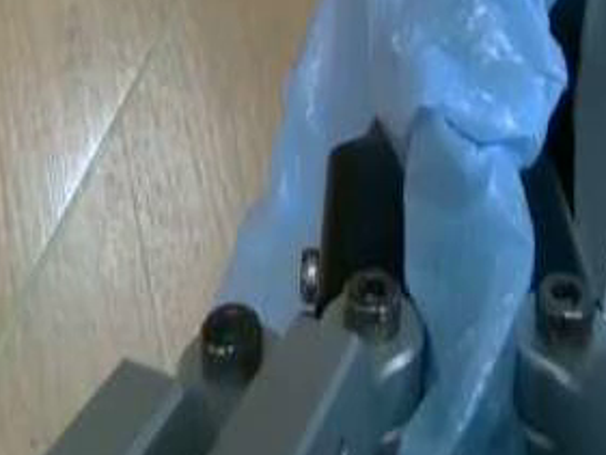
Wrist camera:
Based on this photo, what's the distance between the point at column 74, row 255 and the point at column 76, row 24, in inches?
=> 3.1
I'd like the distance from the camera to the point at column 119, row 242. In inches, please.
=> 12.6
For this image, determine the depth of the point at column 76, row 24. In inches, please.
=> 12.8
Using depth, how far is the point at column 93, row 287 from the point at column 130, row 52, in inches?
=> 3.2
